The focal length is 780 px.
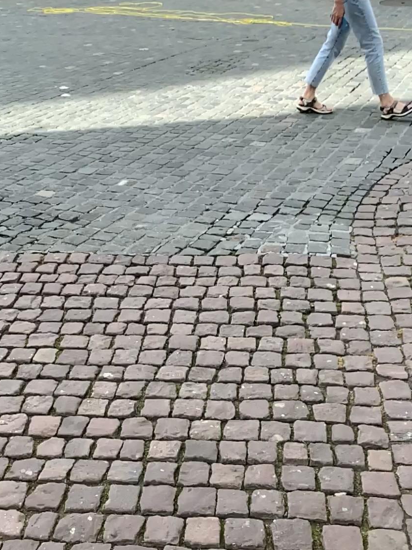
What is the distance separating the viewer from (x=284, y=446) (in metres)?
2.35

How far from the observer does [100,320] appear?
3162mm

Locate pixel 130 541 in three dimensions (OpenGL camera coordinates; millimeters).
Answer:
(-199, -697, -1994)

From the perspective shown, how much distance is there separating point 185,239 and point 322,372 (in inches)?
55.5

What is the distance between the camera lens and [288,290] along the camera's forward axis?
133 inches

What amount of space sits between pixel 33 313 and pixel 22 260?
0.57 meters

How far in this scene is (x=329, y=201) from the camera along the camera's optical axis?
4382 mm

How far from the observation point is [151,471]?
7.41 ft

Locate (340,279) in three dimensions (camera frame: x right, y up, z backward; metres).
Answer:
(0.59, -0.02, -3.47)

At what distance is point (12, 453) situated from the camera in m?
2.36

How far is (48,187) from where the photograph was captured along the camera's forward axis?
4.68 meters

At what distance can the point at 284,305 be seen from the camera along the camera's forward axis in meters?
3.24

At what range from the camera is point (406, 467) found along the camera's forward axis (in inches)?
88.1

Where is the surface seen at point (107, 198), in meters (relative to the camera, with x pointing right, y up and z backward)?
(-0.56, 0.43, -4.50)
